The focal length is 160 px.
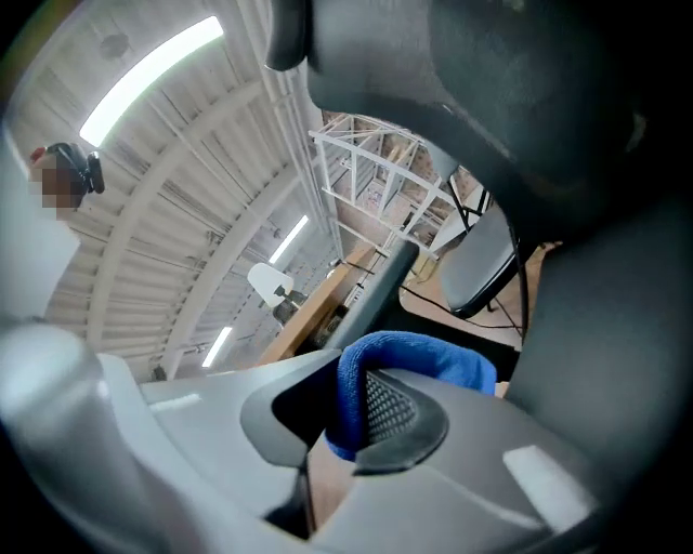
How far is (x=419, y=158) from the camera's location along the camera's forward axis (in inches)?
61.56

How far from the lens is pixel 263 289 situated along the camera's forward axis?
66.3 cm

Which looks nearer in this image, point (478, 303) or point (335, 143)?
point (478, 303)

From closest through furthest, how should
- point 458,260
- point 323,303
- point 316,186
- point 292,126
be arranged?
1. point 323,303
2. point 458,260
3. point 292,126
4. point 316,186

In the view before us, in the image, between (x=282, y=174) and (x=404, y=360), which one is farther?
(x=282, y=174)

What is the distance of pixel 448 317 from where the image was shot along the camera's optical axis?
1094 mm

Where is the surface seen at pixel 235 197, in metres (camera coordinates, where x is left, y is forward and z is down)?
(1.720, 2.102, -1.150)

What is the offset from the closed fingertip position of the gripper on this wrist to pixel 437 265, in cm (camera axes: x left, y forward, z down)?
(-114.5, 180.0, -13.6)

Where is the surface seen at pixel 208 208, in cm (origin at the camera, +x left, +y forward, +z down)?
(194.7, 180.0, -89.7)

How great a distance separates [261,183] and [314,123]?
126.8cm

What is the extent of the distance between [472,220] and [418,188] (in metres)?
1.06

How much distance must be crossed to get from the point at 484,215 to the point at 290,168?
9.738ft

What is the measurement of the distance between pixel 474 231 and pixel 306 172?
286.0 cm

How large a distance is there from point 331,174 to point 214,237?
6.759 ft

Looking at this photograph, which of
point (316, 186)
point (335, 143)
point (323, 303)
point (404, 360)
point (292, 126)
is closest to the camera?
point (404, 360)

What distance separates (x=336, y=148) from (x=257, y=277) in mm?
1867

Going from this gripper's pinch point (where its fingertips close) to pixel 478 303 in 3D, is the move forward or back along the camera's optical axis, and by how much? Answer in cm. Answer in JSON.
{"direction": "forward", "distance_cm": 25.3}

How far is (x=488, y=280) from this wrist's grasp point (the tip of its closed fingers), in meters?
0.43

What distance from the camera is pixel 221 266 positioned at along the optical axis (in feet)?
7.34

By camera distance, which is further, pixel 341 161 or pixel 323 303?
pixel 341 161

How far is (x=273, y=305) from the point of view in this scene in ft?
2.25

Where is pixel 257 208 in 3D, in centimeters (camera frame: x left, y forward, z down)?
(147.0, 237.1, -104.2)

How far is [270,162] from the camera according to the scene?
7.298ft

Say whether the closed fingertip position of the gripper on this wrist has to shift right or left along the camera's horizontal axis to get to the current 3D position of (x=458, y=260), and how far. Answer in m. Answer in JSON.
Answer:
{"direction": "right", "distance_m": 0.445}

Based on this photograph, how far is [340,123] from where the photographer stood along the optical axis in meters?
1.44

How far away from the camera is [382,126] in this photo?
4.604ft

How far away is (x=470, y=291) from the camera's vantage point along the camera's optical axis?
0.39 metres
